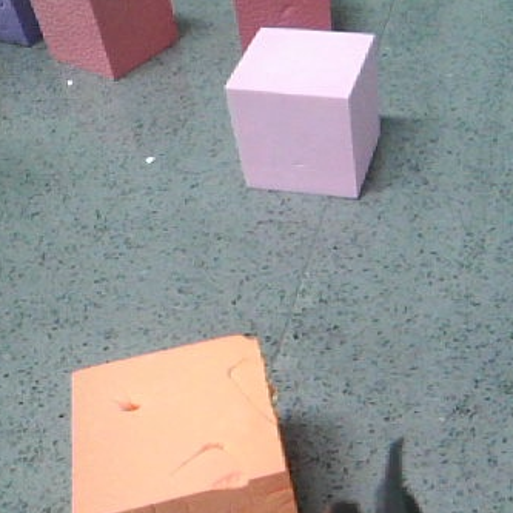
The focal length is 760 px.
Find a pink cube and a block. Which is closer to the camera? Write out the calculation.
Pink cube: at (99, 36), depth: about 47.1 cm
Block: at (185, 502), depth: about 22.8 cm
Compare the depths: 22.8 < 47.1
Answer: block
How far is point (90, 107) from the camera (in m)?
0.475
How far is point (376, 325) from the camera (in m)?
0.345
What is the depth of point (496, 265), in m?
0.367
